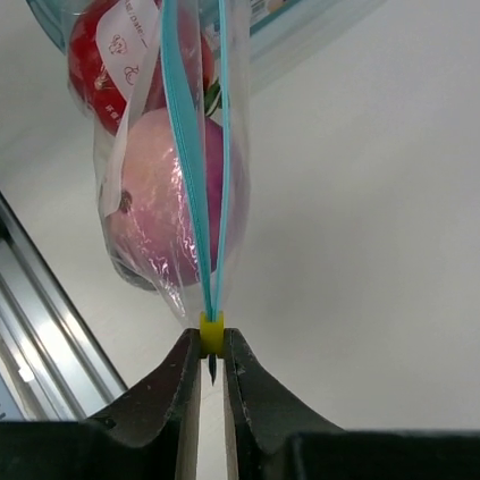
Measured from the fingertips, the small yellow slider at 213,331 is 1 centimetre away.
